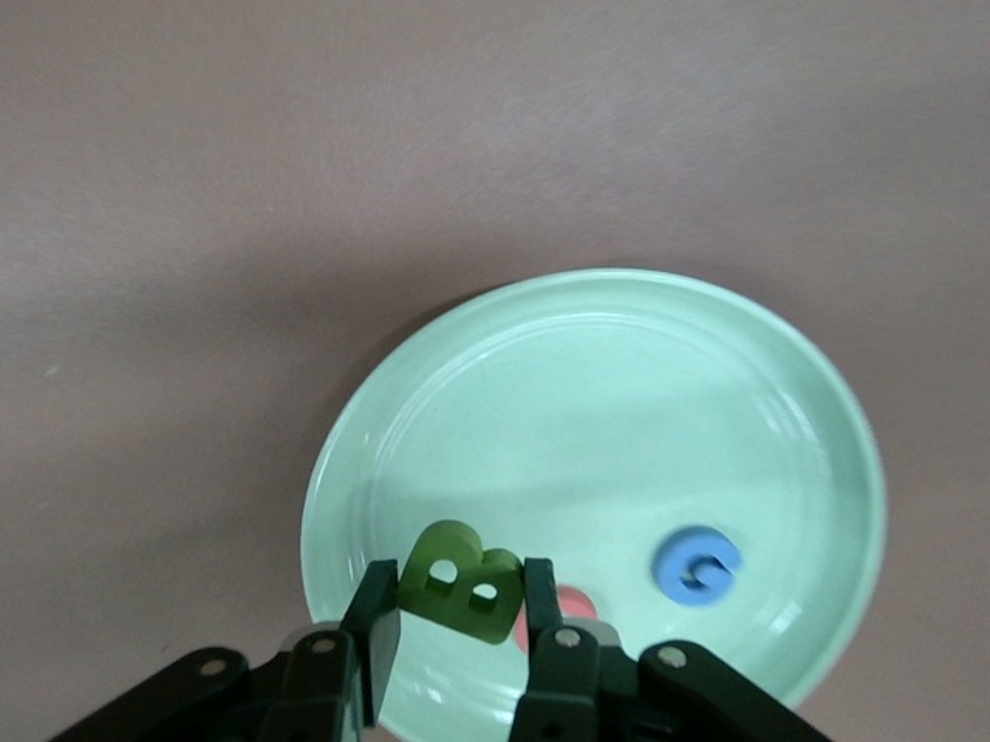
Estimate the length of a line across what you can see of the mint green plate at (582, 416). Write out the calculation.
True size ≈ 18.3 cm
Edges: (340, 419), (883, 516)
Size in the image = sqrt((883 - 340)^2 + (516 - 419)^2) = 552 px
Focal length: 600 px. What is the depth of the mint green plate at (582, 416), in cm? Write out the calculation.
Depth = focal length * true size / size in the image = 600 * 18.3 / 552 = 19.9 cm
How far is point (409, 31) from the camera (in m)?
0.180
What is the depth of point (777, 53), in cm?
18.6
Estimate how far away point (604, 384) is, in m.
0.207
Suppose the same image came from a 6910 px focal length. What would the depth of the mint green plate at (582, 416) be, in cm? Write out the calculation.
Depth = focal length * true size / size in the image = 6910 * 18.3 / 552 = 229.1 cm
